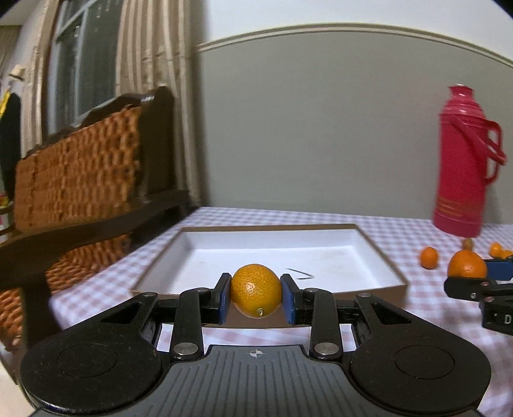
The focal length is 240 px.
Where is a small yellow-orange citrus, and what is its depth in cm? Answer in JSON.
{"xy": [256, 289], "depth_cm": 13.2}
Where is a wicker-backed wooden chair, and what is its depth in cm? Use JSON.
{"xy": [80, 199], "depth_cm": 69.3}
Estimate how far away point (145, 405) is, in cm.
3.6
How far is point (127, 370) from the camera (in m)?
0.046
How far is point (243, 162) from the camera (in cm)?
72.5
